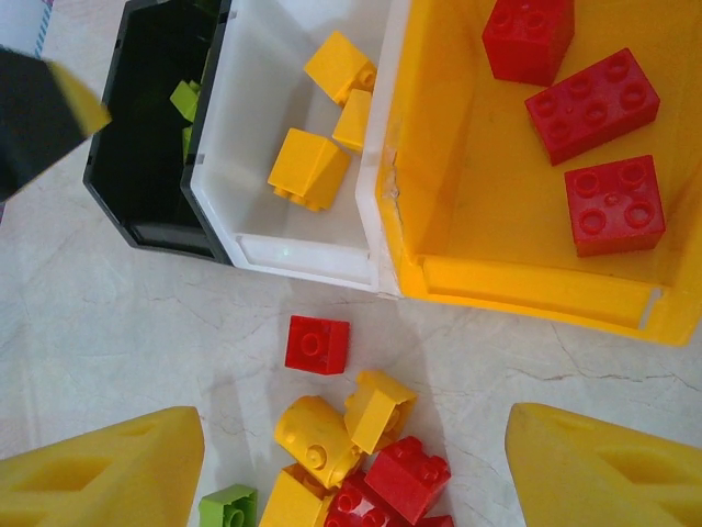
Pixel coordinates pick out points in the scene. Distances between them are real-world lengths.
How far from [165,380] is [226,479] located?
0.097 metres

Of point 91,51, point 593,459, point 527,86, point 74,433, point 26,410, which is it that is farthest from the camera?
point 91,51

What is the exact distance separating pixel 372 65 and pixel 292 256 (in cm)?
12.4

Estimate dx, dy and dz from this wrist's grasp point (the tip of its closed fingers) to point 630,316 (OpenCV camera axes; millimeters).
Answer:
(109, -15, 73)

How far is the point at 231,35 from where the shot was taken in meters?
0.248

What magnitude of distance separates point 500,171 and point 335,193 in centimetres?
10.5

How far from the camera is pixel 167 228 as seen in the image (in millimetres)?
306

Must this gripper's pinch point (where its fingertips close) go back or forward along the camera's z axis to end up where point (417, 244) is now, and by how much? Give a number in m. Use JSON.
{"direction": "forward", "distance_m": 0.111}

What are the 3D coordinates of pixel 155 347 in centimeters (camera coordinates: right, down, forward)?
(-16.1, 7.0, 36.2)

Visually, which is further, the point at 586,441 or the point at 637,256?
the point at 637,256

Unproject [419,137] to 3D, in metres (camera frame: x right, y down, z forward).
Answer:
(0.033, -0.057, 0.192)

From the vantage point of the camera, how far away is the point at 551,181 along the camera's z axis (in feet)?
0.721

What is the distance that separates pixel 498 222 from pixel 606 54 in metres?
0.099

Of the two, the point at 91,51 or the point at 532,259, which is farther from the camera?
the point at 91,51

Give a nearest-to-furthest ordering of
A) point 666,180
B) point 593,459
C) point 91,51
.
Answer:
point 593,459 → point 666,180 → point 91,51

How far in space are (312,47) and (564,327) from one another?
0.241 m

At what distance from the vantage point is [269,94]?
0.276 m

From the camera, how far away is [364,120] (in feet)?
0.811

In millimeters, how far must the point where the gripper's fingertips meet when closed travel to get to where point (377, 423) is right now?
133

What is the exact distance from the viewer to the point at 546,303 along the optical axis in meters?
0.183

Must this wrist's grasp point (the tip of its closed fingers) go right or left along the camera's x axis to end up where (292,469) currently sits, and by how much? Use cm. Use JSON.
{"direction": "left", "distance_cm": 3.2}

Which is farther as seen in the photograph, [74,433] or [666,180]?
[74,433]

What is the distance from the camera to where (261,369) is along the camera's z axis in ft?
0.986

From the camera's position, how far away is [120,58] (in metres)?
0.313

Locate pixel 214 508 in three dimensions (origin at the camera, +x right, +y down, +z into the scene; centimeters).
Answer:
(-8.1, 15.0, 26.2)

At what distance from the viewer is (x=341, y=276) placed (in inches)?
9.33
